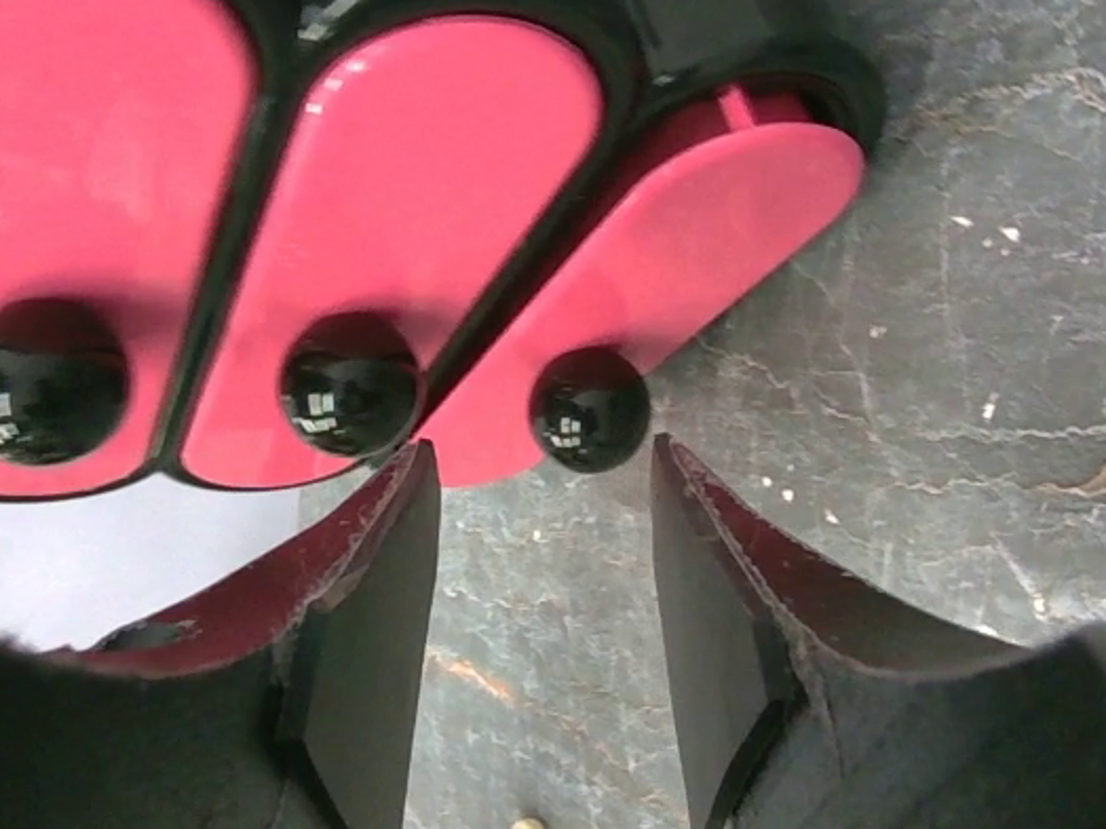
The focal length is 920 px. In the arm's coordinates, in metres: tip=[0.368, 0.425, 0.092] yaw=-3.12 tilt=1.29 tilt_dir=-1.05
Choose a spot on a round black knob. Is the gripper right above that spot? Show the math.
Round black knob: pixel (592, 397)
Going straight down, the gripper lands at: (876, 462)
Gap right in the picture ~ -0.048 m
Gap up in the picture ~ 0.015 m
Picture right, in the arm's axes = (cos(yaw), sin(yaw)) = (cos(-3.12), sin(-3.12)) = (-1.000, -0.022)
Picture up, in the arm's axes = (-sin(yaw), cos(yaw)) = (0.022, -1.000)
Move = gap right * picture right + gap up * picture up = -0.048 * (-1.000, -0.022) + 0.015 * (0.022, -1.000) = (0.048, -0.014) m
New position = tip + move = (0.368, 0.425) + (0.048, -0.014) = (0.416, 0.411) m
Length of the move = sqrt(0.048**2 + (-0.014)**2) = 0.050 m
Lined up (within 0.02 m)? 0.050 >= 0.02, so no
